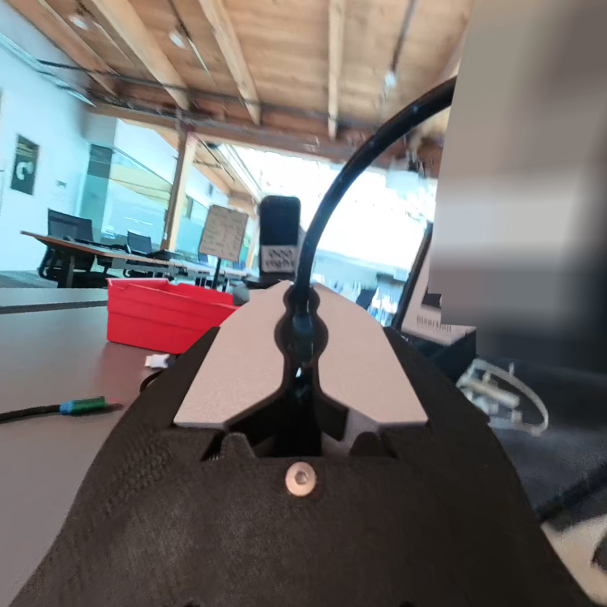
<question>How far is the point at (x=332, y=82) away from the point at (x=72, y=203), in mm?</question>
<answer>4917 millimetres.</answer>
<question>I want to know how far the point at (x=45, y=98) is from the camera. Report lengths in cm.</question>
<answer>386.8 centimetres.</answer>
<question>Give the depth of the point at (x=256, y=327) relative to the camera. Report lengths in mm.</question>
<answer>94 millimetres.</answer>
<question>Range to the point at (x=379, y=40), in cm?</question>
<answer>263.7 centimetres.</answer>
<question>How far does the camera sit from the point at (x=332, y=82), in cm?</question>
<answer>296.3 centimetres.</answer>
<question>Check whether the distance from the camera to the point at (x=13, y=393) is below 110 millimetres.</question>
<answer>No.</answer>
